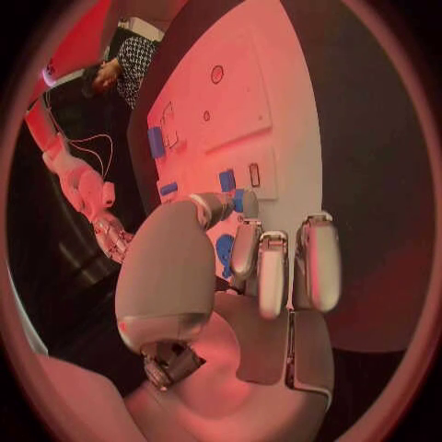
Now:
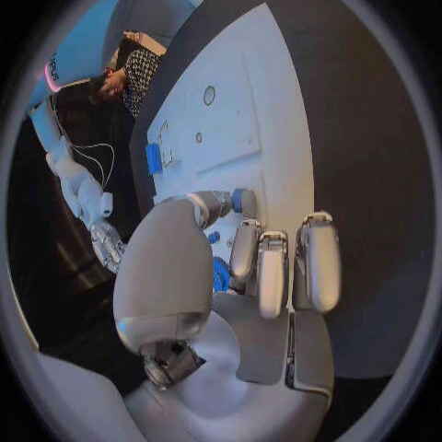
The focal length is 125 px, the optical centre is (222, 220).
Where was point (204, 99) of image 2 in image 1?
[212, 78]
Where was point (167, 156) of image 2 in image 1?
[171, 137]
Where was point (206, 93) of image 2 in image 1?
[214, 72]
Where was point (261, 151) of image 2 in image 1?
[272, 127]
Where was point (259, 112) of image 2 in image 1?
[269, 91]
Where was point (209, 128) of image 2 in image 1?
[218, 106]
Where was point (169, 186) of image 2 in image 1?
[174, 169]
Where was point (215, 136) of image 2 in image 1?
[224, 114]
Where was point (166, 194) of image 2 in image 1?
[170, 178]
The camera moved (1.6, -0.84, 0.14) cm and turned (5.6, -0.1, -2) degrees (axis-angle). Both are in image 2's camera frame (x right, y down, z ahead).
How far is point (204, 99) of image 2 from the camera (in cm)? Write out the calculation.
Match in image 1: (212, 78)
Lens distortion: too large to triangulate
Depth by eye ≈ 14.6 cm
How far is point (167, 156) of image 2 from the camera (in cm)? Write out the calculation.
Match in image 1: (171, 137)
Lens distortion: too large to triangulate
Depth by eye ≈ 21.2 cm
